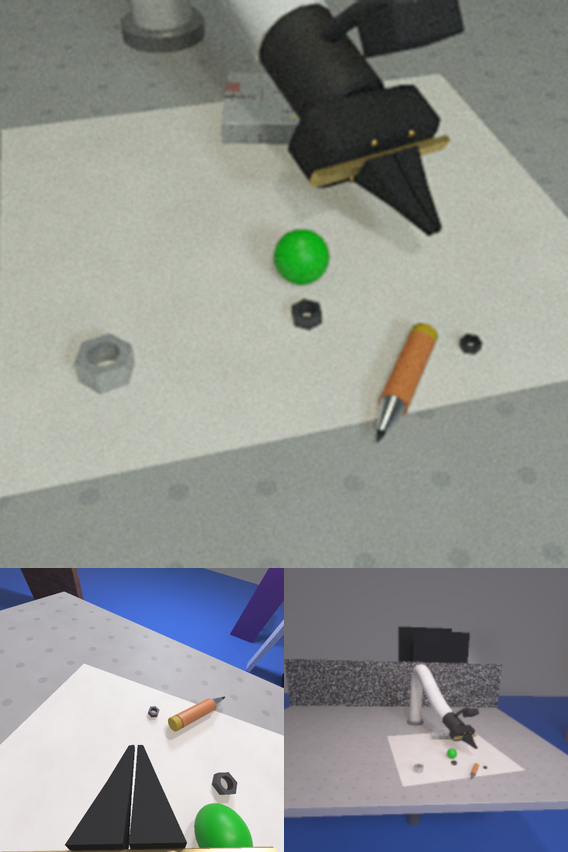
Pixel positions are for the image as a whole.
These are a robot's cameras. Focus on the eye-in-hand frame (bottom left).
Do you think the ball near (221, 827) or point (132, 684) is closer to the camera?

The ball near (221, 827)

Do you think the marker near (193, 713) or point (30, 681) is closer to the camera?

The marker near (193, 713)

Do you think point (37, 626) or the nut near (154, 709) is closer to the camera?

The nut near (154, 709)

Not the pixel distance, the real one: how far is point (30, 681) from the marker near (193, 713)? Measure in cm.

22.2 cm

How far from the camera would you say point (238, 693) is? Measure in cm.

22.3 cm

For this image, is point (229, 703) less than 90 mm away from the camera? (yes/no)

No

